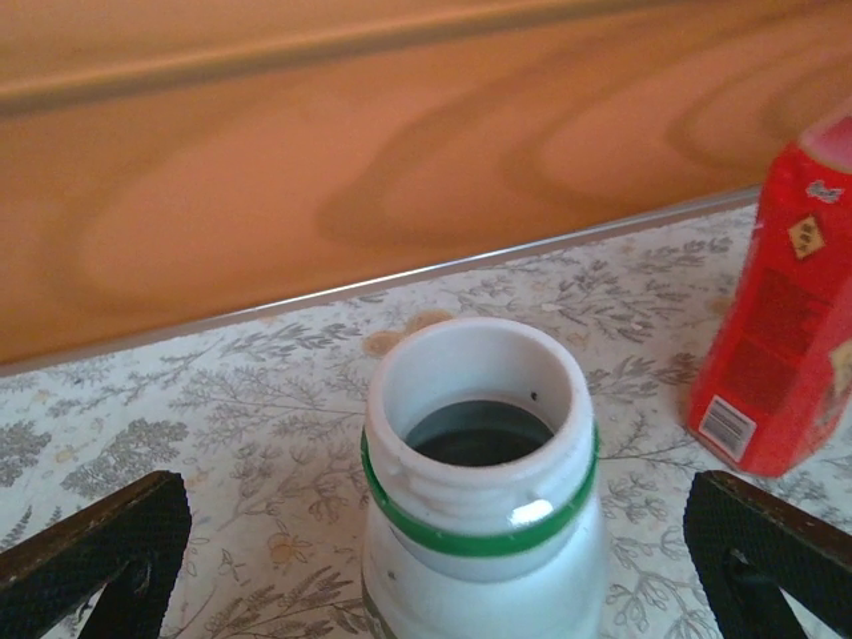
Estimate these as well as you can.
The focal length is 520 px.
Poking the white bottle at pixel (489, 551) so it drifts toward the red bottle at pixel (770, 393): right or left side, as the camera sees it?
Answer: Left.
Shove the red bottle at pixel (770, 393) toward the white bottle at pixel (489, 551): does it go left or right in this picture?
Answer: Left.
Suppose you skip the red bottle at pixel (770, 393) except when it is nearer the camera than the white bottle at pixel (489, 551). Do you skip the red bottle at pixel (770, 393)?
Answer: Yes.
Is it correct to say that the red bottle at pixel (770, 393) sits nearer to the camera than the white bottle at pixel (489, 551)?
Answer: No.
